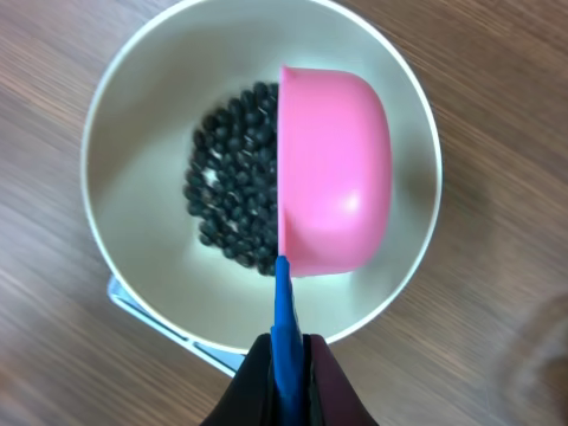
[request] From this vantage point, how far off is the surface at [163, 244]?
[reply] 22.6cm.
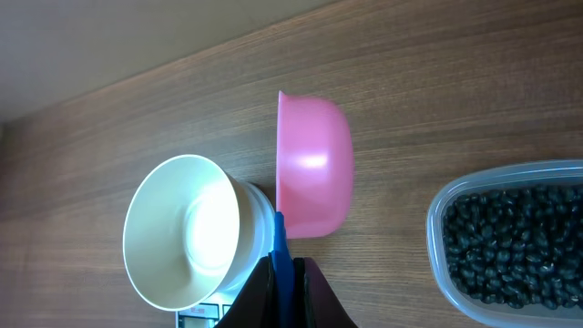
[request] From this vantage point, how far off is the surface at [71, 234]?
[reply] 56.6cm.
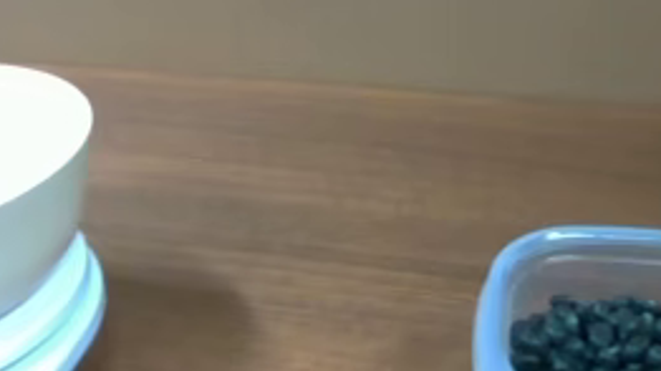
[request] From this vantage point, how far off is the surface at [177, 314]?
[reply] 41.2cm.
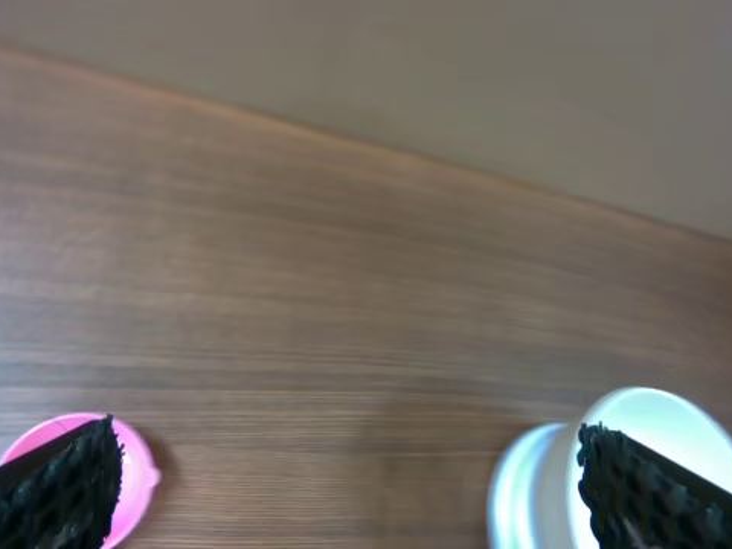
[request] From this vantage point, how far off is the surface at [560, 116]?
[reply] 44.1cm.
